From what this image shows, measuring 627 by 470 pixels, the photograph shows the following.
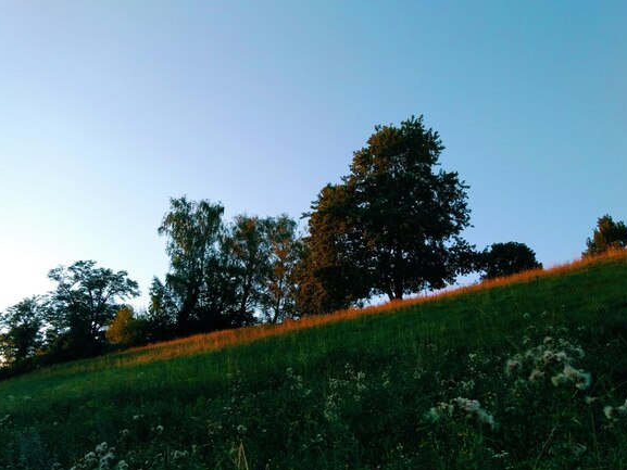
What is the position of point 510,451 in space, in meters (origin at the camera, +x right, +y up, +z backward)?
(1.69, -1.86, -3.83)

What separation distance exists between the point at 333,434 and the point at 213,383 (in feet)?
19.0

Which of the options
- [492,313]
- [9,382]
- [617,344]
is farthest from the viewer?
[9,382]

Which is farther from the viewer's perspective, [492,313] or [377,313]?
[377,313]

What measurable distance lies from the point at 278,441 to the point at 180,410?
3.18m

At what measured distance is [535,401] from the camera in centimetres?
341

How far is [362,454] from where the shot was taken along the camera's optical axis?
4.57 meters

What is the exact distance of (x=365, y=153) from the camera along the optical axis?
111 ft

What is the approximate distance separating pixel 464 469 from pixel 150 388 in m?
9.86

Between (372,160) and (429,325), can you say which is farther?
(372,160)

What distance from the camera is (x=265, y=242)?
55.1 m

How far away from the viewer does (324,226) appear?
3181cm

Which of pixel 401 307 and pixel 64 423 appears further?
pixel 401 307

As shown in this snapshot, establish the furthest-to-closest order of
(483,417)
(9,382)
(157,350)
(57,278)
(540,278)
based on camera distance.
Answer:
(57,278), (9,382), (157,350), (540,278), (483,417)

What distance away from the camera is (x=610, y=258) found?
1517cm

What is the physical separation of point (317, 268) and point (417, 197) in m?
8.55

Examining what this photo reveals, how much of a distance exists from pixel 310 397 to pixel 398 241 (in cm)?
2458

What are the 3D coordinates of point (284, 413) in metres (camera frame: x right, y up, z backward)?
(-0.42, -2.56, -6.46)

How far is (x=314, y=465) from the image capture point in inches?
180

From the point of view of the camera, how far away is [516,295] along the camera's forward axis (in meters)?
12.7

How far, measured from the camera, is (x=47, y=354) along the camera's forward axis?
42612 mm

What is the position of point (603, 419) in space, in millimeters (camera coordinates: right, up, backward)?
(2610, -1662, -4006)

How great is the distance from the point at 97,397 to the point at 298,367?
5306 millimetres
